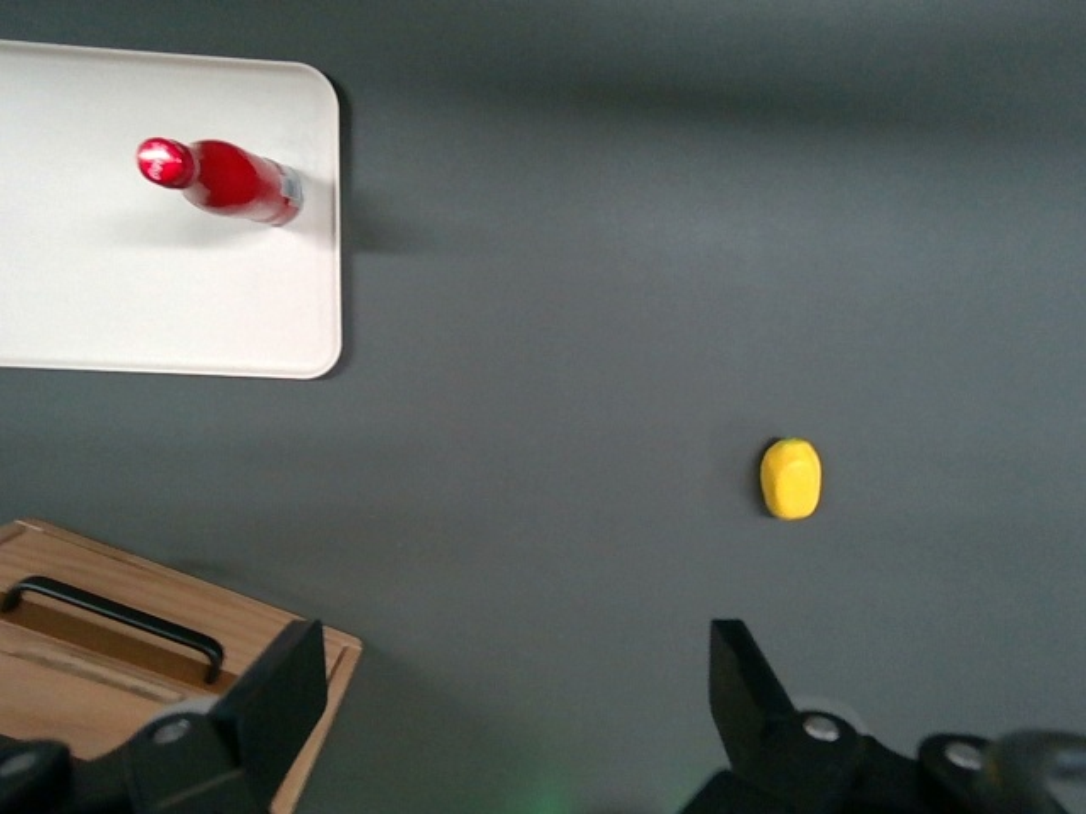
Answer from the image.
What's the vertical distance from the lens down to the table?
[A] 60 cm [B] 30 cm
A
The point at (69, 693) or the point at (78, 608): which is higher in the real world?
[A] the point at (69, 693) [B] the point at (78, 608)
A
